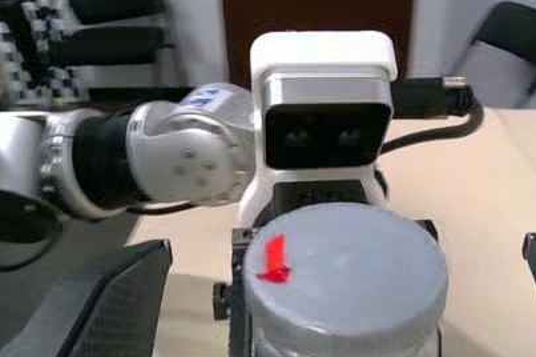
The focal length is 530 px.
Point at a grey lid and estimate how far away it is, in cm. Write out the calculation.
Pixel: (363, 293)
Edge pixels: (245, 283), (447, 283)
Span in pixels = 447 - 245 = 202 px
Actual span: about 3.9 cm
Depth = focal length * actual span / span in pixels = 530 * 3.9 / 202 = 10.2 cm
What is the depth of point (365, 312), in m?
0.096
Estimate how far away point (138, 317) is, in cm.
8.5
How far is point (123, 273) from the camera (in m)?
0.080
